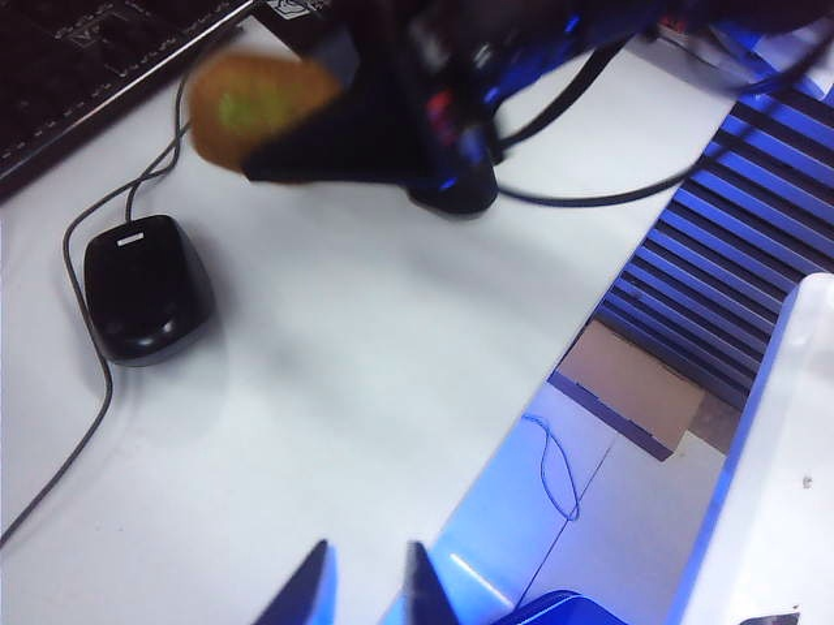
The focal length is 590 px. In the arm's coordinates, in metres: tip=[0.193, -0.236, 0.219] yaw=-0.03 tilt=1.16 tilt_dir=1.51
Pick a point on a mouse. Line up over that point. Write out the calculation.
Mouse: pixel (149, 293)
Going straight down, the gripper lands: below the image
Gap right in the image ≈ -0.122 m
Gap up in the image ≈ 0.158 m
Image right, in the arm's axes = (cos(yaw), sin(yaw)) = (cos(-0.03), sin(-0.03)) = (1.000, -0.030)
Image up, in the arm's axes = (-sin(yaw), cos(yaw)) = (0.030, 1.000)
Move = gap right · image right + gap up · image up = -0.122 · (1.000, -0.030) + 0.158 · (0.030, 1.000) = (-0.117, 0.162) m
Target = tip + move = (0.193, -0.236) + (-0.117, 0.162) = (0.076, -0.074) m
Distance to move = √((-0.117)² + 0.162²) = 0.200 m
Lined up to begin with (within 0.02 m)? 0.200 ≥ 0.02, so no
